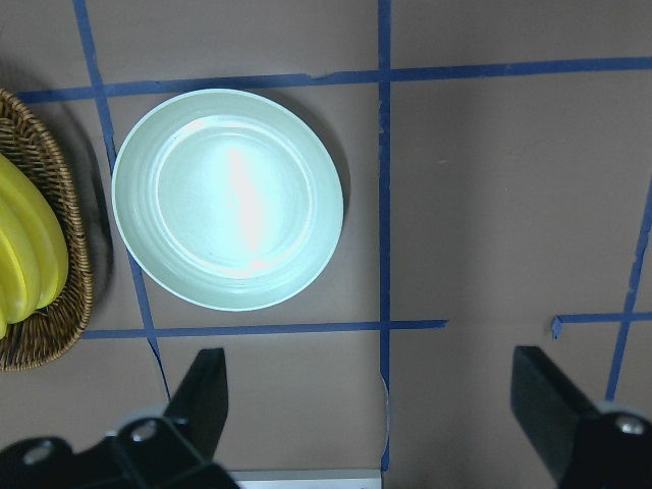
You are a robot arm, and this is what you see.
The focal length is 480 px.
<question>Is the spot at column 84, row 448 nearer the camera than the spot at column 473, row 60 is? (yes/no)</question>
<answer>No.</answer>
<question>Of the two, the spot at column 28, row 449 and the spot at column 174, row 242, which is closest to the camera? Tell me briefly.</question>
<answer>The spot at column 28, row 449, it seems.</answer>
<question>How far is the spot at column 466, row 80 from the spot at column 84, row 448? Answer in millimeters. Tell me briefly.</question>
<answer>Somewhere around 559 mm.</answer>
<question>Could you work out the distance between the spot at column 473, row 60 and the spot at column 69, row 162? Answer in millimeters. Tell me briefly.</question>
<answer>Close to 354 mm.</answer>
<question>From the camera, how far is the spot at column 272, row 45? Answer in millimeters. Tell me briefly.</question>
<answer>It's about 380 mm away.</answer>
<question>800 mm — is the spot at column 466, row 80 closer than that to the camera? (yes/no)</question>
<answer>Yes.</answer>
